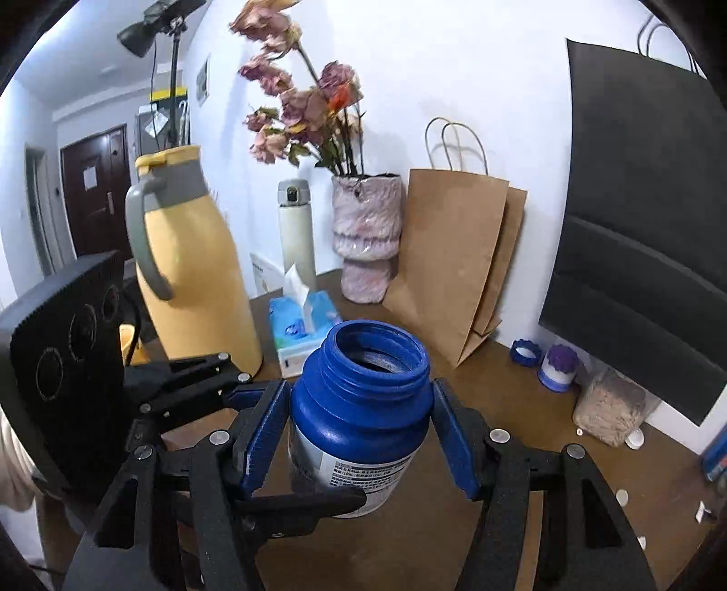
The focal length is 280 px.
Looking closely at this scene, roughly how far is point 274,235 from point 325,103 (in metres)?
0.742

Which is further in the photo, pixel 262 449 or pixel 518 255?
pixel 518 255

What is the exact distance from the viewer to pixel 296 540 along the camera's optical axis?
18.3 cm

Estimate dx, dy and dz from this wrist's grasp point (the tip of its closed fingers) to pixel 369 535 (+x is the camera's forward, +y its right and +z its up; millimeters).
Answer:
(61, 8, -166)

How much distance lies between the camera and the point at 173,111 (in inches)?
62.26

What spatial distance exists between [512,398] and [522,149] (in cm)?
34.2

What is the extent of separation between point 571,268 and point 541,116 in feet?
0.730

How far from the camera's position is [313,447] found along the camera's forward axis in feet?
0.310

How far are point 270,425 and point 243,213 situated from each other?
4.315 ft

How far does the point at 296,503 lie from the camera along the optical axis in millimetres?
80

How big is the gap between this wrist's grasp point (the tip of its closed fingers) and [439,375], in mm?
269

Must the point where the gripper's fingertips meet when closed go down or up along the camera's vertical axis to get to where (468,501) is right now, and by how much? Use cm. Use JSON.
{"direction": "down", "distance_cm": 15.2}

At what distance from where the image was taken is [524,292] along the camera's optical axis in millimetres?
375

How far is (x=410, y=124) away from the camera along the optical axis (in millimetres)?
411

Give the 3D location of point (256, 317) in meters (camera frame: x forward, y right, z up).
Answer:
(0.493, -0.190, -0.015)

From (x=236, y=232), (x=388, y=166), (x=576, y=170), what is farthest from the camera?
(x=236, y=232)

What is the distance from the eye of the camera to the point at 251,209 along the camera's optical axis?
1.106 meters

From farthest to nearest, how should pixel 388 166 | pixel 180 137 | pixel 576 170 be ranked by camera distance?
1. pixel 180 137
2. pixel 388 166
3. pixel 576 170

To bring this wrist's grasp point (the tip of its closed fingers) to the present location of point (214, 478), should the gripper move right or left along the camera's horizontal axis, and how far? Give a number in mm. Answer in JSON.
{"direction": "left", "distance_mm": 38}

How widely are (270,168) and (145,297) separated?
30.33 inches

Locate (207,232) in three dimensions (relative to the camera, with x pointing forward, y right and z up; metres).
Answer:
(0.260, -0.162, 0.082)

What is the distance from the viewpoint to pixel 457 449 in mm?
75

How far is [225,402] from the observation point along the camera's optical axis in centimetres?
13.6

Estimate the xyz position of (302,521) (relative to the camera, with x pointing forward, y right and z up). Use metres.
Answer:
(0.080, -0.021, -0.078)

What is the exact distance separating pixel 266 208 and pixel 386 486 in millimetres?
1055

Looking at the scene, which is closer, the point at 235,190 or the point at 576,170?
the point at 576,170
